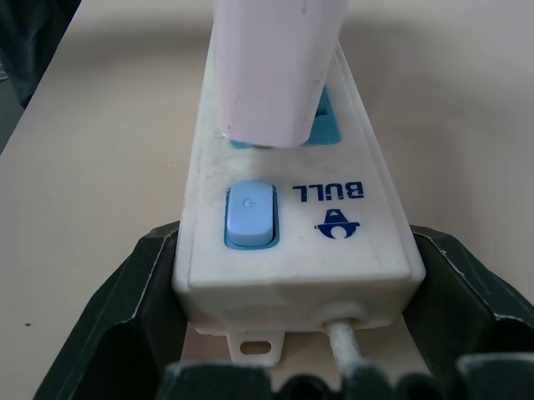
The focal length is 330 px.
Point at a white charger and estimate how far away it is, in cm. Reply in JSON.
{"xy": [279, 67], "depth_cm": 7.0}
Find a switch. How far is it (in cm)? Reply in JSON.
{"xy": [249, 215], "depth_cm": 7.8}
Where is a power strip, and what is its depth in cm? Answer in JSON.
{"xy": [296, 234], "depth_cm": 7.6}
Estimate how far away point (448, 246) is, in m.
0.073
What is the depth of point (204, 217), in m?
0.081
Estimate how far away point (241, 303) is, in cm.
7.4
